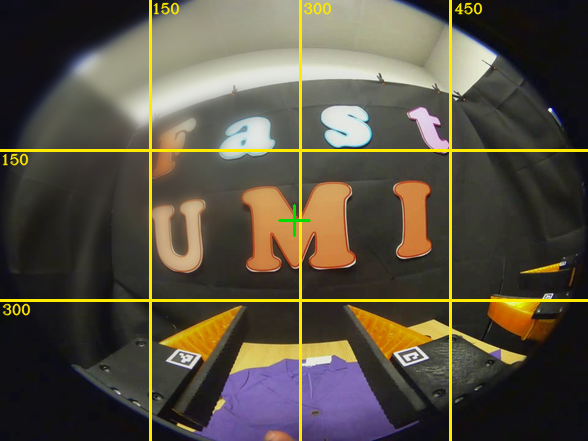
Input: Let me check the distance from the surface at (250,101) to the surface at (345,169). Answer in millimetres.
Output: 684
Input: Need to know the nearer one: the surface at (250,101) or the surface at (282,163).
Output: surface at (282,163)
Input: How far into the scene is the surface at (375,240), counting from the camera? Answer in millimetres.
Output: 665
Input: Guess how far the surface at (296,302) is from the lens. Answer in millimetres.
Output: 701
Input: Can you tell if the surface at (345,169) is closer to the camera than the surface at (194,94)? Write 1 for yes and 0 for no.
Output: 1
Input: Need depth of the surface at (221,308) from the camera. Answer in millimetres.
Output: 718
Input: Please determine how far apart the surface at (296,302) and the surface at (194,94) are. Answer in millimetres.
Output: 1610
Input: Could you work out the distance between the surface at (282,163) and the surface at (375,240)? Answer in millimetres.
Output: 486
